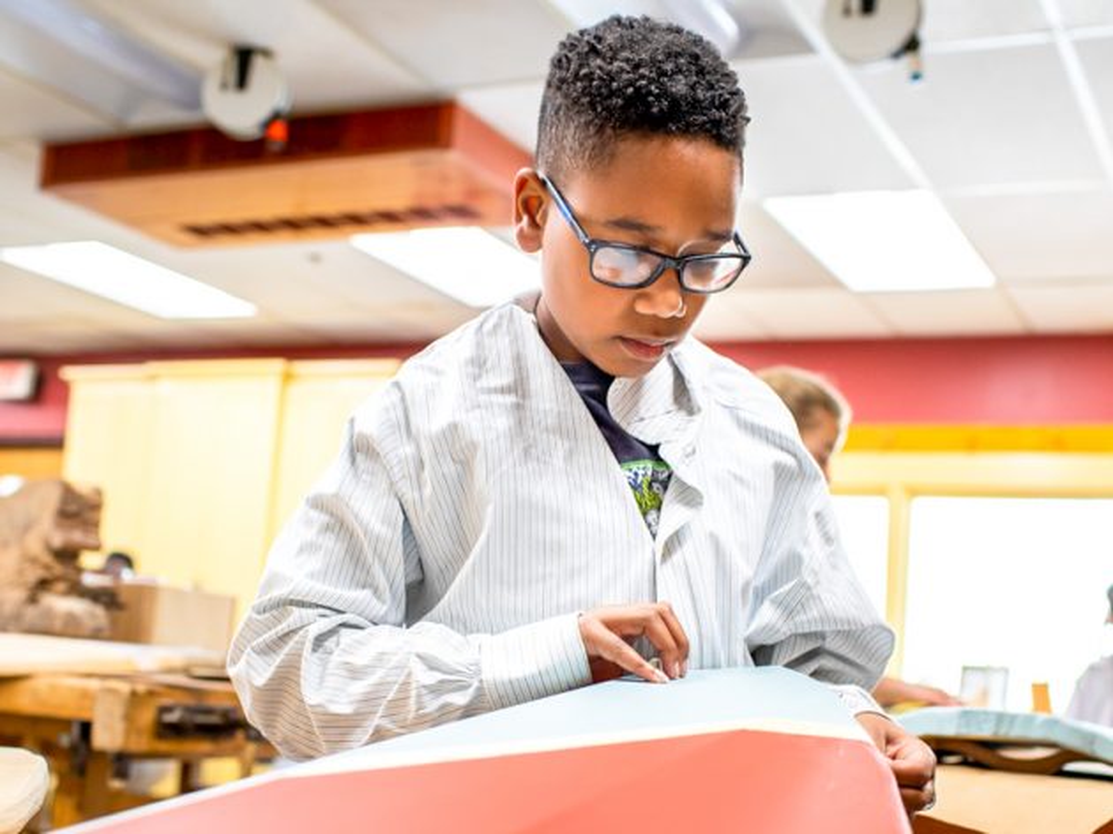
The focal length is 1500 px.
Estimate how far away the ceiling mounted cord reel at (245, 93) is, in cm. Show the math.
Endpoints: (245, 44), (245, 141)
Physical span ≈ 28.5 cm
Span in the image = 141 − 44 = 97 px
Depth = focal length × physical span ÷ span in the image = 1500 × 28.5 ÷ 97 = 440.7 cm
